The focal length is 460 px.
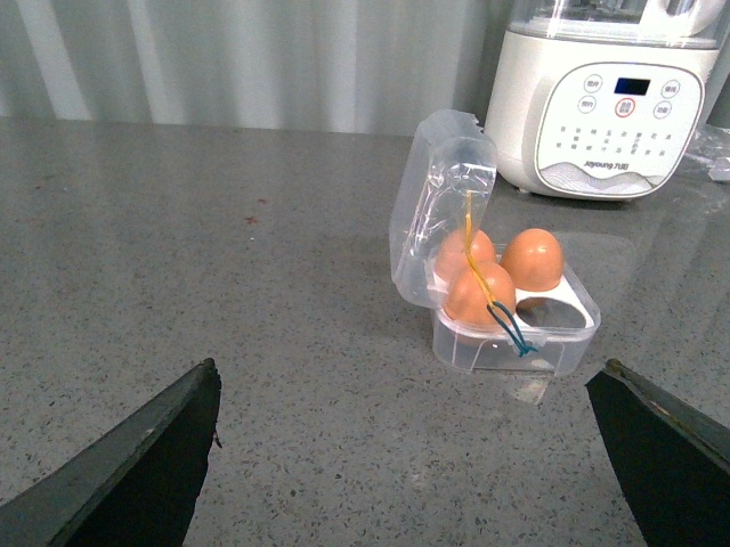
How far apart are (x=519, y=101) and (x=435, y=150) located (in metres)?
0.34

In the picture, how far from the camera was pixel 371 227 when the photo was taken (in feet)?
1.47

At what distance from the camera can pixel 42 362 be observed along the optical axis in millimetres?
271

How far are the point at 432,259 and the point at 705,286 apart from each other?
11.47 inches

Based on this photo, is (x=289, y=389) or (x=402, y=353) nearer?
(x=289, y=389)

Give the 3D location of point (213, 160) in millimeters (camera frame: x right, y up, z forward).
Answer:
(-201, 161, 608)

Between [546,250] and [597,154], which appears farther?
[597,154]

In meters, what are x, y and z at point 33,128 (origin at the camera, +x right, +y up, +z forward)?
(-0.518, 0.239, 0.707)

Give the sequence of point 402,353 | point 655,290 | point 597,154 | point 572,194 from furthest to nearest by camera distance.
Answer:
point 572,194
point 597,154
point 655,290
point 402,353

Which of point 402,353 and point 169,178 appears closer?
point 402,353

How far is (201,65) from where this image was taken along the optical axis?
2.309 ft

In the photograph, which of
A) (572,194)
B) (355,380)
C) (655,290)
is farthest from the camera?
(572,194)

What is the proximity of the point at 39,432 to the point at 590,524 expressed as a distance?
26.9cm

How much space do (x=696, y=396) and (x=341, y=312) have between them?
8.96 inches

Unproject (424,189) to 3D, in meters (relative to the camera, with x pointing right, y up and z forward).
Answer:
(0.029, 0.043, 0.218)

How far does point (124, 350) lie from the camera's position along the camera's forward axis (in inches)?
11.14

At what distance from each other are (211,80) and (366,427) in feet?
2.17

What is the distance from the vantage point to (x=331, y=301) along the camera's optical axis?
33.6cm

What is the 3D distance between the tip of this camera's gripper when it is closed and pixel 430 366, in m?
0.18

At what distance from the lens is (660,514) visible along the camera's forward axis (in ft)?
0.27

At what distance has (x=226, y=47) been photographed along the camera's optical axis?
2.261 feet

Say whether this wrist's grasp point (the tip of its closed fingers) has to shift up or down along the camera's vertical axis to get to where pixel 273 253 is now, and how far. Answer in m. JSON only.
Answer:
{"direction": "up", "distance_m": 0.045}

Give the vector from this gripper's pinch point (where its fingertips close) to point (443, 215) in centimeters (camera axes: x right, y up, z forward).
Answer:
(2.9, 5.2, 11.8)

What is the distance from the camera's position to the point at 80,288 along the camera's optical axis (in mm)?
338

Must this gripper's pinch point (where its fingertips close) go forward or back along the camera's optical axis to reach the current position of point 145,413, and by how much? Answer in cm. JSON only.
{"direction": "back", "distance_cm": 2.2}

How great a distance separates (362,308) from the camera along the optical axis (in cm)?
33.0

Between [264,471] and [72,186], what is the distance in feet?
1.48
